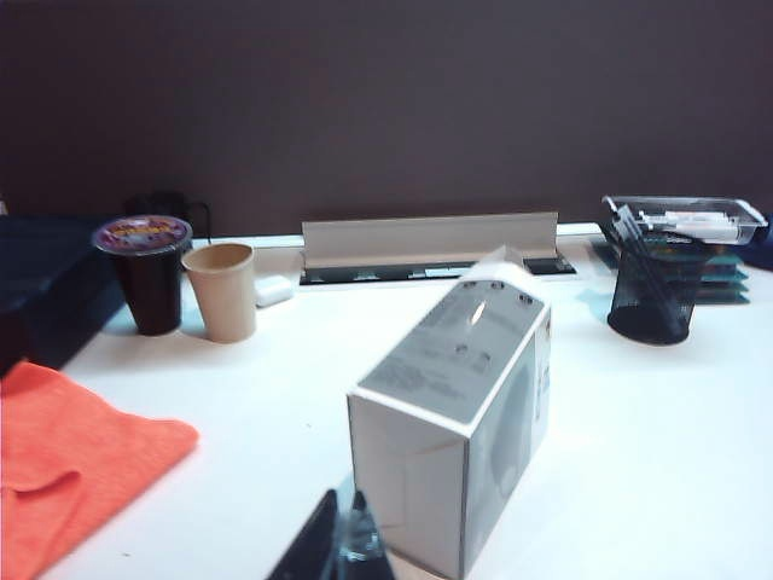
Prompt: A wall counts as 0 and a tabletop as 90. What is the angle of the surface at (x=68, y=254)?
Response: 88°.

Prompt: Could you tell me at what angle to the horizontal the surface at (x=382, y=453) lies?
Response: 89°.

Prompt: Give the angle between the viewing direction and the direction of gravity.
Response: 63°.

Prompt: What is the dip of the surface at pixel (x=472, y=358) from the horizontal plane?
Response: 7°.

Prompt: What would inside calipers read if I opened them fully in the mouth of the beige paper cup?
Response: 2.5 in.

